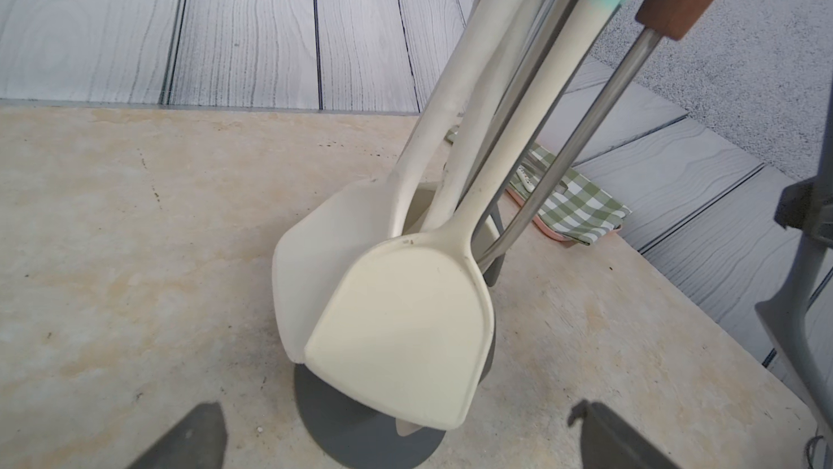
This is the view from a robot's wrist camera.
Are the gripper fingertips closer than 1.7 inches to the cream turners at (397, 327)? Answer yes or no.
no
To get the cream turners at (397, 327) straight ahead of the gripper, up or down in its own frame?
down
